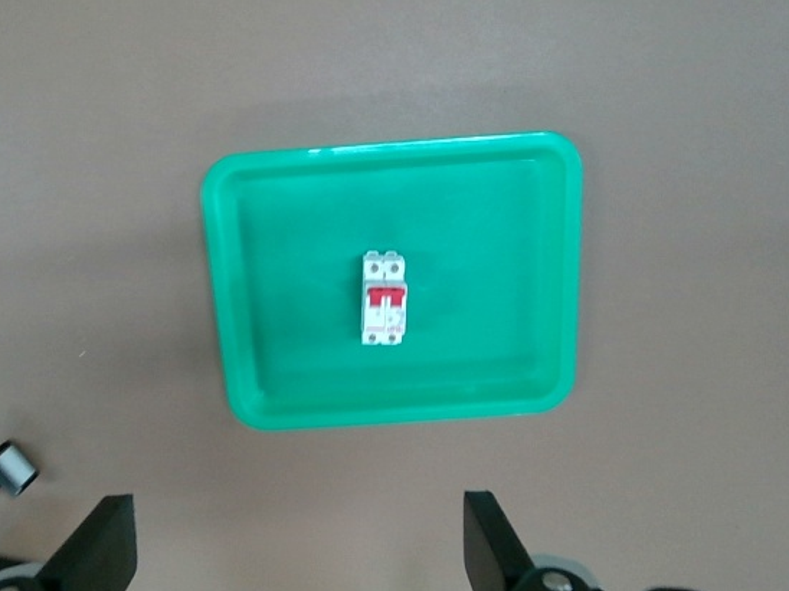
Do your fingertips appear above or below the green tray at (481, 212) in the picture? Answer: below
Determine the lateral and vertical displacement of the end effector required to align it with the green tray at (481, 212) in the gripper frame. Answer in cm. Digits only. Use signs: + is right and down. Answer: 14.9, -10.0
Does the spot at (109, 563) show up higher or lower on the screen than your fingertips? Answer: lower
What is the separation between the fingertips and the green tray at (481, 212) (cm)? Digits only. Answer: 40.6
